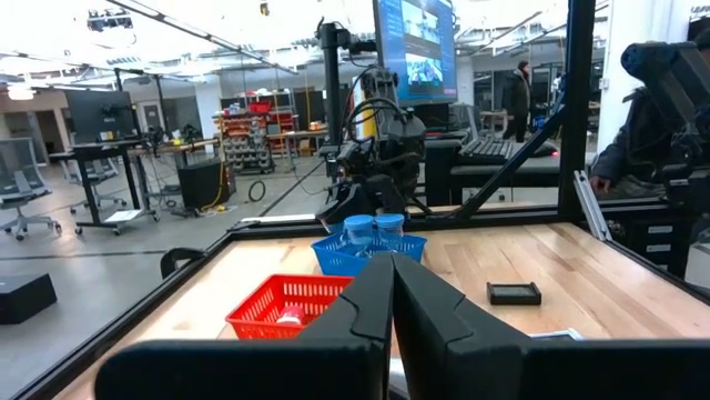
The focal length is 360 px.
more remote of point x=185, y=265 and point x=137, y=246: Point x=137, y=246.
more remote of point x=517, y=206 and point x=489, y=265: Point x=517, y=206.
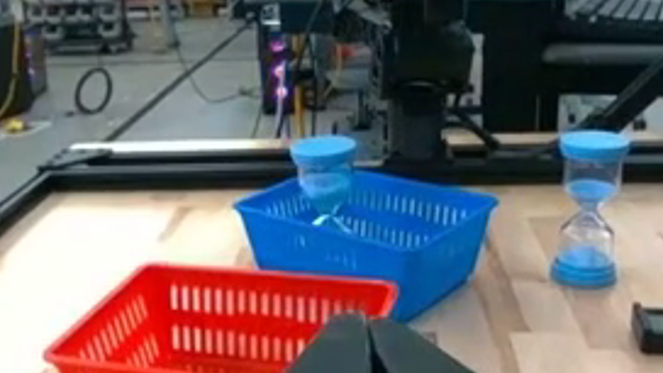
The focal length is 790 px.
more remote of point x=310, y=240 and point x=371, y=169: Point x=371, y=169.
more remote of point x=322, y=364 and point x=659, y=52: Point x=659, y=52.
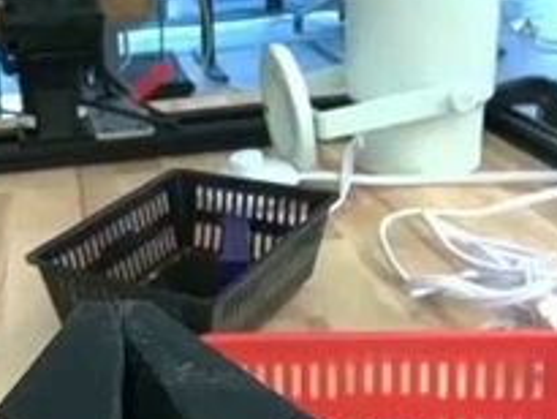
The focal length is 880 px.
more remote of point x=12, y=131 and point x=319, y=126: Point x=12, y=131.
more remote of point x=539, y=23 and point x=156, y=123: Point x=539, y=23.
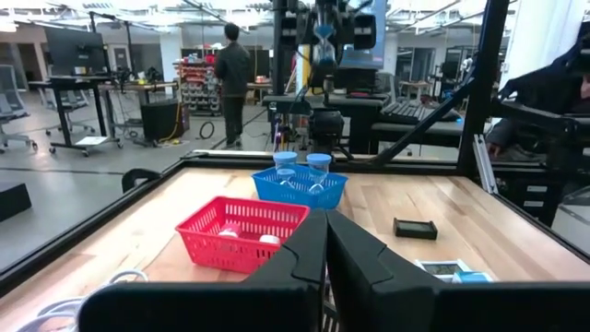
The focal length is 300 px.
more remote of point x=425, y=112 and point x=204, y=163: Point x=425, y=112.
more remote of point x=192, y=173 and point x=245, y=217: Point x=192, y=173.
